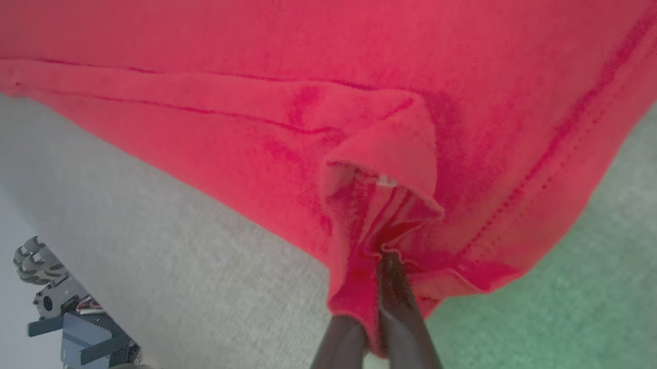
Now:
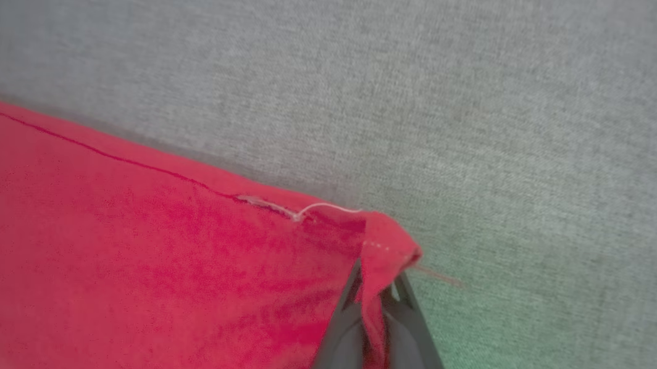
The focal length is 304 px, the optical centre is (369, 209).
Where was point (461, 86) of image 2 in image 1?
out of view
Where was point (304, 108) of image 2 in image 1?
out of view
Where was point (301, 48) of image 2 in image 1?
out of view
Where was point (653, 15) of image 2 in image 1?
out of view
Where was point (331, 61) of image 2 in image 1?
out of view
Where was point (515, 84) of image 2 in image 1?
out of view
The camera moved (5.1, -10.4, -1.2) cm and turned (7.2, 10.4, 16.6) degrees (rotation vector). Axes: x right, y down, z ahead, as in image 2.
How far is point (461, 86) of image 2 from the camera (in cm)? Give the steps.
In image 1: out of view, so can't triangulate
Depth ≈ 11.7 cm
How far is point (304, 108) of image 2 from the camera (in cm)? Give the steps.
In image 1: out of view, so can't triangulate
Depth ≈ 11.6 cm
